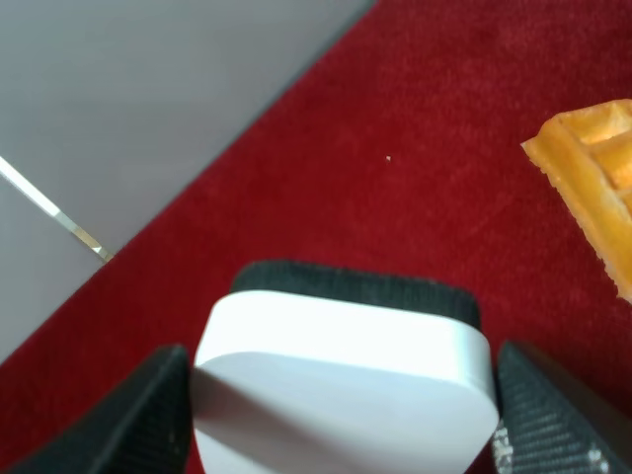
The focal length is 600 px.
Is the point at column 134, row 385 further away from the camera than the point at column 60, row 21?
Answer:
No
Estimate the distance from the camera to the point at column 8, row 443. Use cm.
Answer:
29.5 centimetres
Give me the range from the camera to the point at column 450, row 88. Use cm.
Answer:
36.5 centimetres
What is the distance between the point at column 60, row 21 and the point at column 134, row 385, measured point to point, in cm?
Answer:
26.7 centimetres
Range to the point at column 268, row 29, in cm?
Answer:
38.5 centimetres
